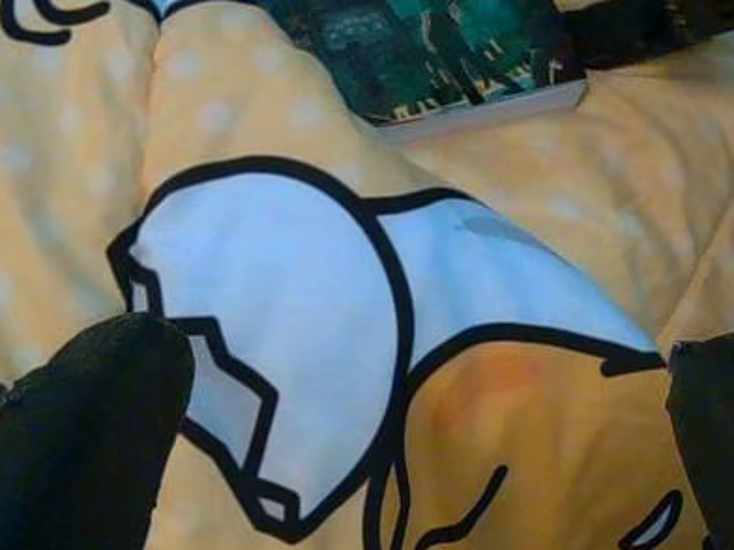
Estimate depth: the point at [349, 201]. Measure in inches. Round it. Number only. 10
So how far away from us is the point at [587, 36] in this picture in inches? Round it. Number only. 12
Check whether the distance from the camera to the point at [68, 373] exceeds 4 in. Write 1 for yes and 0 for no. 0
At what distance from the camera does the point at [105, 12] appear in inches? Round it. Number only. 11
